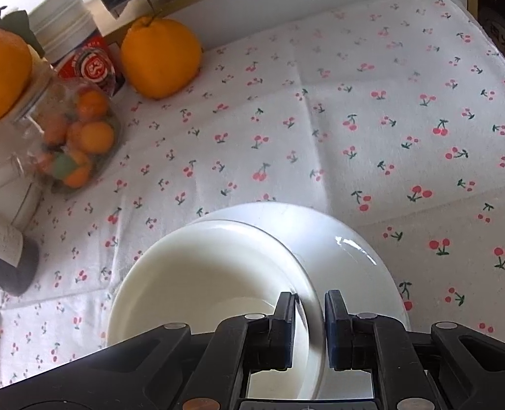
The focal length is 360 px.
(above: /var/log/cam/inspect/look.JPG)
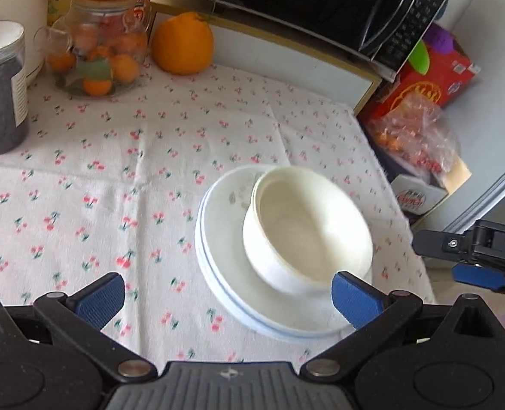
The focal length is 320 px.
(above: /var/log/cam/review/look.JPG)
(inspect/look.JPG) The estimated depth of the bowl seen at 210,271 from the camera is one hundred seventy-three millimetres.
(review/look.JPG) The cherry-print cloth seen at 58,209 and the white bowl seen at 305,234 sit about two hundred thirty millimetres from each other.
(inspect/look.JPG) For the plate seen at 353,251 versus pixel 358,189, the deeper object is pixel 358,189.
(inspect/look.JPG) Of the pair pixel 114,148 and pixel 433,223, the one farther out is pixel 114,148.
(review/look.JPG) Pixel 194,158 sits three hundred sixty-two millimetres from the camera.
